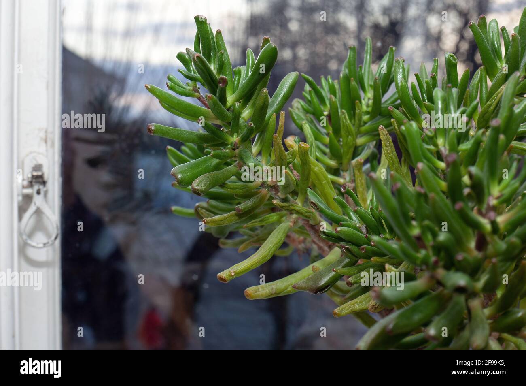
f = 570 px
Tell which is farther away: the surface at (367, 122) or the surface at (14, 264).
a) the surface at (14, 264)
b) the surface at (367, 122)
a
Can you tell how far the metal clip is from the camera?
a) 73.6 cm
b) 29.8 cm
c) 46.8 cm
c
the depth at the surface at (357, 37)?
a) 46.7 cm
b) 10.6 cm
c) 22.3 cm
a
What's the depth to the surface at (232, 92)?
a) 29.1 cm
b) 20.2 cm
a
